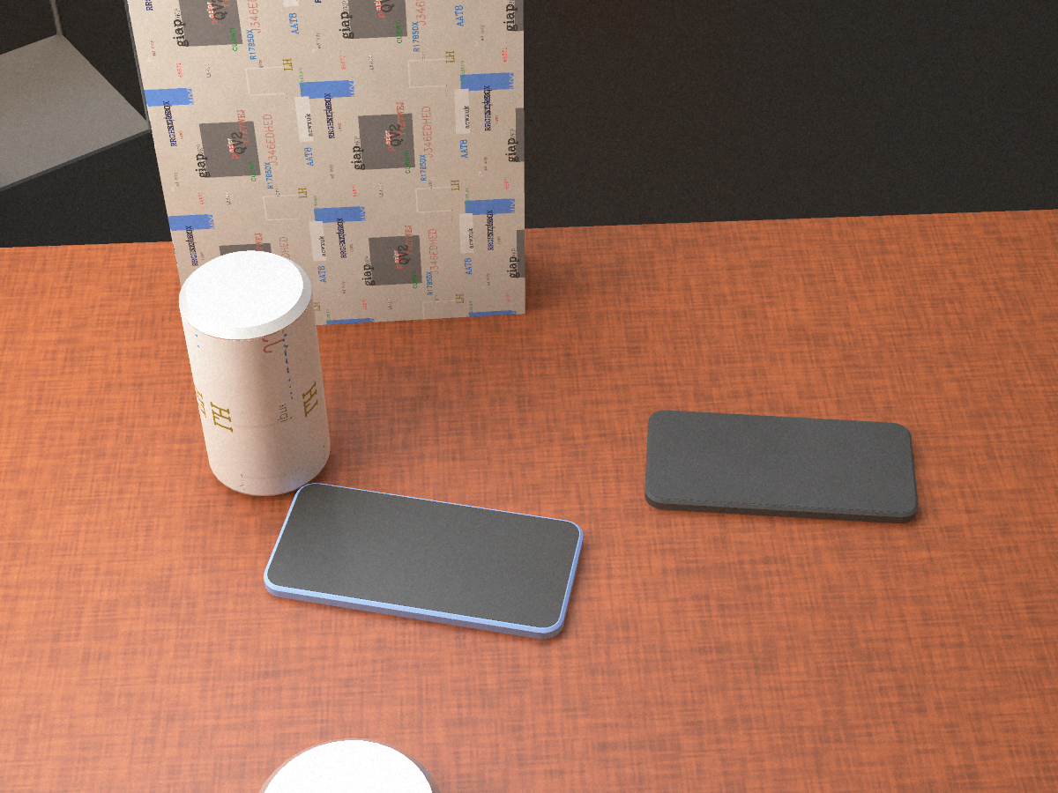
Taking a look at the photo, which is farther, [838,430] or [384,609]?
[838,430]

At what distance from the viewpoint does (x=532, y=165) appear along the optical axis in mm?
2296

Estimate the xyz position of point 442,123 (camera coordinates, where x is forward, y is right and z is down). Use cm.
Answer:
(94.2, -4.6, -14.6)

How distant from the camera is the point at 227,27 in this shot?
890mm

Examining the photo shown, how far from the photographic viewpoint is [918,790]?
812 millimetres

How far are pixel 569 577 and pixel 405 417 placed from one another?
0.152 m

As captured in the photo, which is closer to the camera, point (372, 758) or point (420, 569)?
point (372, 758)

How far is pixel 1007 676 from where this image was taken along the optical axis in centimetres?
85.8

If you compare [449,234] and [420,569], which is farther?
[449,234]

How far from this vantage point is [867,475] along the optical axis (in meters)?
0.941

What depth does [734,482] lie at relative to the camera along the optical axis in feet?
3.075

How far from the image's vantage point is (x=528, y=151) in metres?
2.317

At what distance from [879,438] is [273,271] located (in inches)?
13.33

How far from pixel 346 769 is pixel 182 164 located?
351 millimetres

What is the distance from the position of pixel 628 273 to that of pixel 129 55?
5.216ft

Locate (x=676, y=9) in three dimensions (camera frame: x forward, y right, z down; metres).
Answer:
(2.558, 0.214, -0.562)

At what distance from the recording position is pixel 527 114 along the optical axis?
237.5 centimetres
